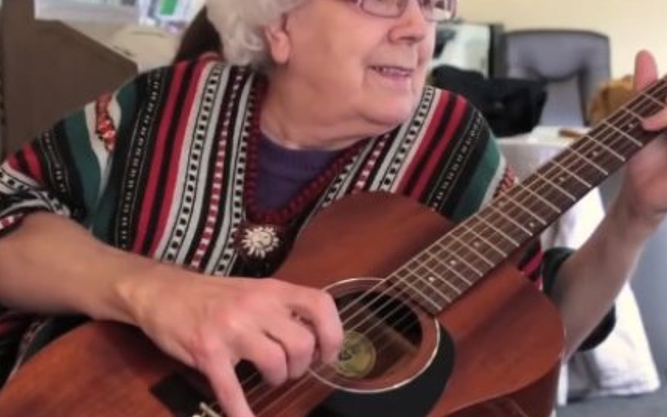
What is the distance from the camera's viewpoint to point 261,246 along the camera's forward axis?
123 cm

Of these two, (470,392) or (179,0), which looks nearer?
(470,392)

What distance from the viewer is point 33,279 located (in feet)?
3.75

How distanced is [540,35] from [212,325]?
414 cm

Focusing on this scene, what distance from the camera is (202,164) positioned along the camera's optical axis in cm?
128

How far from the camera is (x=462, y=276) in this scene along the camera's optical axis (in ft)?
3.51

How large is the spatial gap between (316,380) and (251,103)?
1.51 feet

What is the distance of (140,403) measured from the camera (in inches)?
37.9

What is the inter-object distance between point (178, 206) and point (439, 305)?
0.35 m

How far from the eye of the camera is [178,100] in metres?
1.33

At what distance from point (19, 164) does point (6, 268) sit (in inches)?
6.0

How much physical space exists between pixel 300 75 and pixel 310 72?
15 millimetres

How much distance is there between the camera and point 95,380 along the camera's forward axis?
0.99 meters

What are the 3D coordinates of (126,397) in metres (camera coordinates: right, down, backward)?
(-0.17, 0.16, -0.97)

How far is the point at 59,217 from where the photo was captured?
1.23 m

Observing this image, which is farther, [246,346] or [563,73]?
[563,73]

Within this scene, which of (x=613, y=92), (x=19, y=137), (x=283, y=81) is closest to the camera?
(x=283, y=81)

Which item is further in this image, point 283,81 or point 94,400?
point 283,81

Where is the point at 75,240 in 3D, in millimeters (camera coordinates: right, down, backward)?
(-253, 31, -1150)

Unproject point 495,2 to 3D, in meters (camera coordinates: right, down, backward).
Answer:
(0.74, -0.95, -5.37)

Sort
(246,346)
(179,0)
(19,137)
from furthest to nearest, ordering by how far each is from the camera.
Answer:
(179,0) > (19,137) > (246,346)

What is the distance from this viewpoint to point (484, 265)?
1077 mm

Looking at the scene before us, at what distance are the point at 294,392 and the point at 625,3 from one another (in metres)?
4.50
